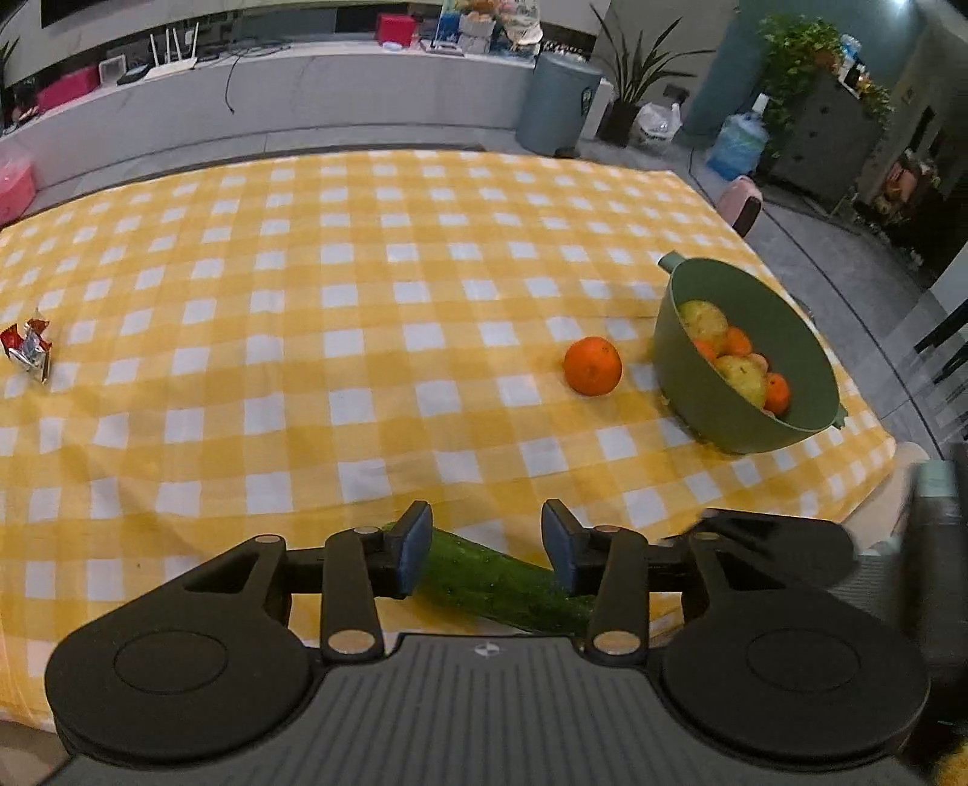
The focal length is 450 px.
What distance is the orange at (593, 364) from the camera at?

33 centimeters

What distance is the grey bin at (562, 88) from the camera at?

133 centimeters

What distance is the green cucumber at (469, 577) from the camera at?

22 centimeters

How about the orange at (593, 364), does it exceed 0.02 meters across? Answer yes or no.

yes

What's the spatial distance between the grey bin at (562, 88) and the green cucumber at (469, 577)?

169 centimeters

